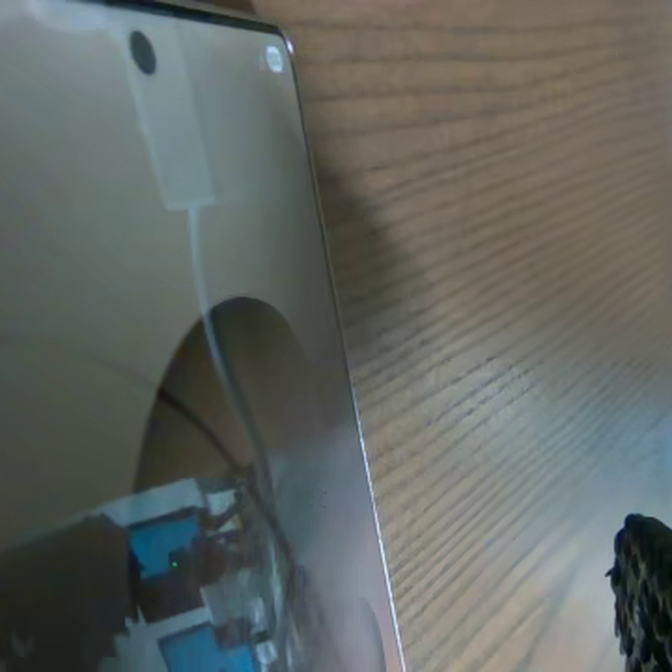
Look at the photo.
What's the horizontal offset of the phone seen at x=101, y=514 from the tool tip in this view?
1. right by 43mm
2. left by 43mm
2
